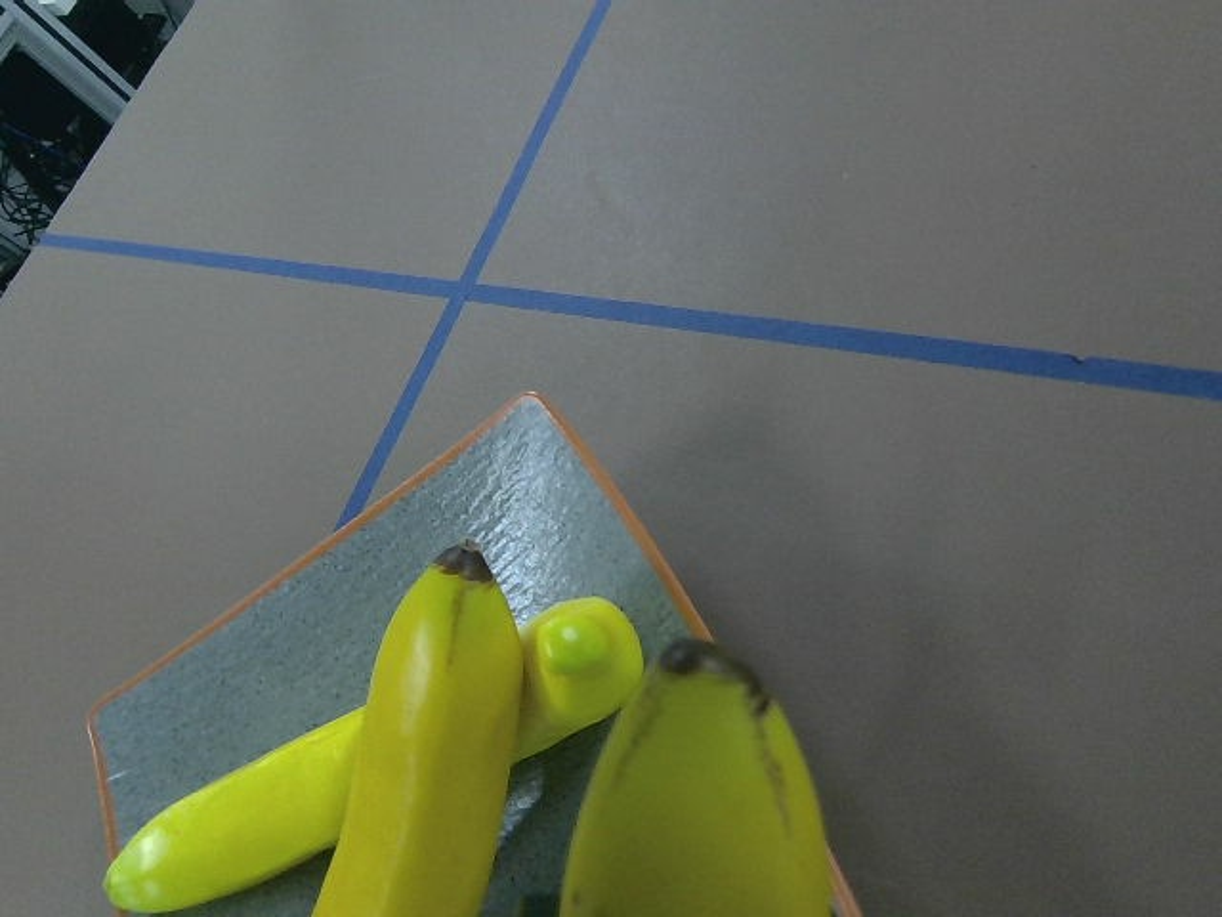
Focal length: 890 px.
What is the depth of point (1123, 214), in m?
0.31
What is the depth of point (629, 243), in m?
0.40
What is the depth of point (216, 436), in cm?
46.4
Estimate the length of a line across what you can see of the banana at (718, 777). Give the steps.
Actual size ~ 3.5 cm
Opposite edges: (592, 777), (810, 777)
Apparent size = 810 - 592 = 218 px
